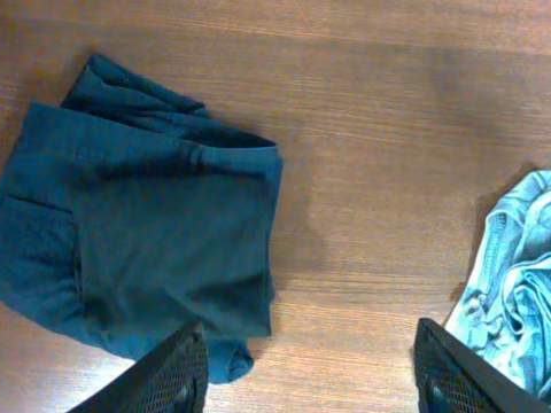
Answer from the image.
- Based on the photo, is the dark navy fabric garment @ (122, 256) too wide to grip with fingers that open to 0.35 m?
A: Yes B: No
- B
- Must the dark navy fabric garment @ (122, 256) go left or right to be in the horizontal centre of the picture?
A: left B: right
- B
